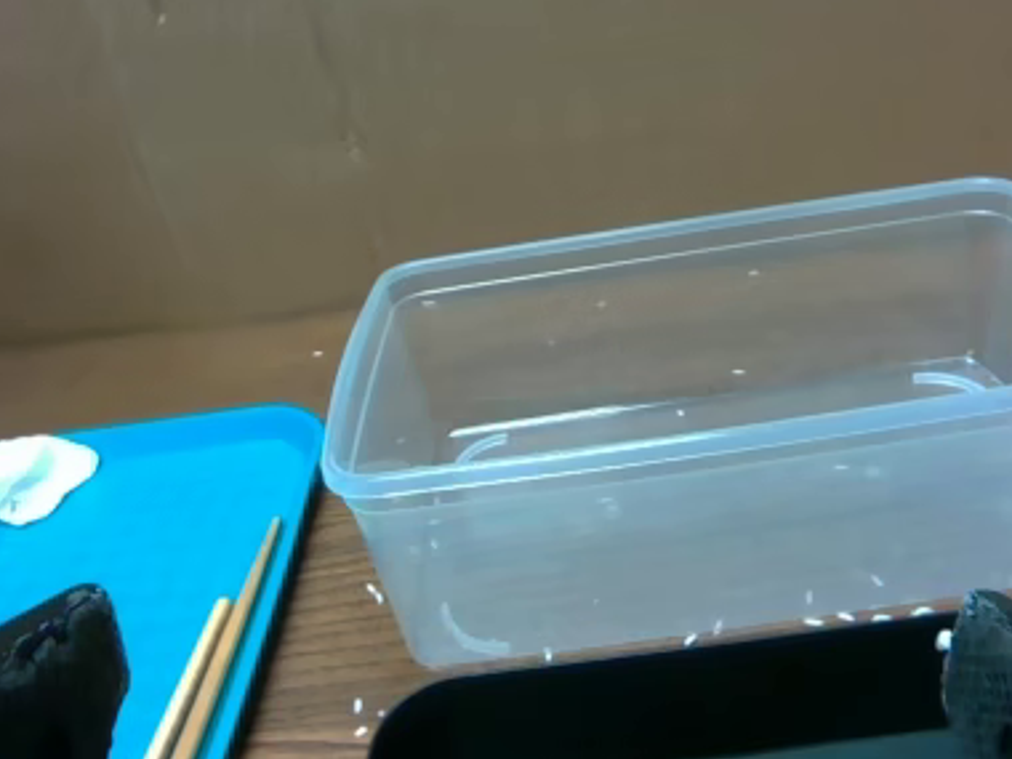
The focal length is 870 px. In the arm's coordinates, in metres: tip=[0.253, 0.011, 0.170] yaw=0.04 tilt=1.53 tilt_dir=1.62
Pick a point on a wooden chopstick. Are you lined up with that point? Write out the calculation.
Wooden chopstick: pixel (227, 645)
Going straight down, the gripper lands: below the image
Offset right in the image ≈ -0.151 m
Offset up in the image ≈ 0.178 m
Image right, in the arm's axes = (cos(yaw), sin(yaw)) = (cos(0.04), sin(0.04)) = (0.999, 0.040)
Image up, in the arm's axes = (-sin(yaw), cos(yaw)) = (-0.040, 0.999)
Move = offset right × image right + offset up × image up = -0.151 × (0.999, 0.040) + 0.178 × (-0.040, 0.999) = (-0.158, 0.172) m
Target = tip + move = (0.253, 0.011) + (-0.158, 0.172) = (0.095, 0.183) m
Length of the move = √((-0.158)² + 0.172²) = 0.234 m
Lined up (within 0.02 m)? 0.234 ≥ 0.02, so no
